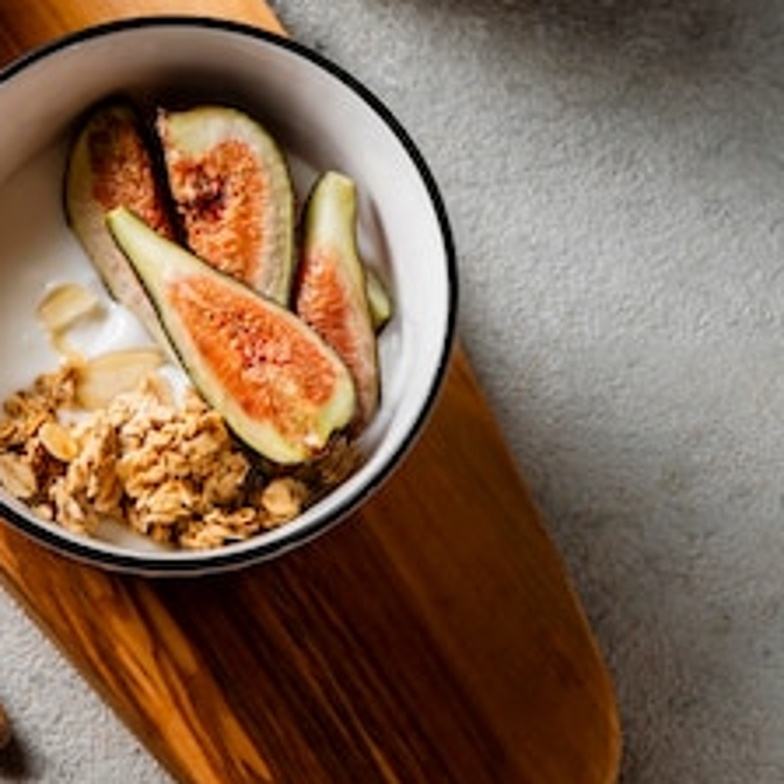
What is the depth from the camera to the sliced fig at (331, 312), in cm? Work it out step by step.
Edge pixels: (326, 172), (365, 423)
True size across the view ~ 6.0 cm
Size in the image = sqrt((365 - 326)**2 + (423 - 172)**2) = 254 px
Focal length ~ 2830 px
Distance = focal length * true size / size in the image = 2830 * 6.0 / 254 = 66.9 cm
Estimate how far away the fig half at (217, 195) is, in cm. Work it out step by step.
Edge pixels: (224, 107), (262, 296)
True size across the view ~ 4.6 cm
Size in the image = sqrt((262 - 224)**2 + (296 - 107)**2) = 193 px
Distance = focal length * true size / size in the image = 2830 * 4.6 / 193 = 67.5 cm
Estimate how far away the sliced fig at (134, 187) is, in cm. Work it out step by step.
Edge pixels: (95, 108), (162, 346)
True size across the view ~ 6.0 cm
Size in the image = sqrt((162 - 95)**2 + (346 - 108)**2) = 247 px
Distance = focal length * true size / size in the image = 2830 * 6.0 / 247 = 68.7 cm
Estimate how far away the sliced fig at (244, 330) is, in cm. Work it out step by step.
Edge pixels: (108, 216), (334, 440)
True size across the view ~ 7.3 cm
Size in the image = sqrt((334 - 108)**2 + (440 - 216)**2) = 318 px
Distance = focal length * true size / size in the image = 2830 * 7.3 / 318 = 65.0 cm
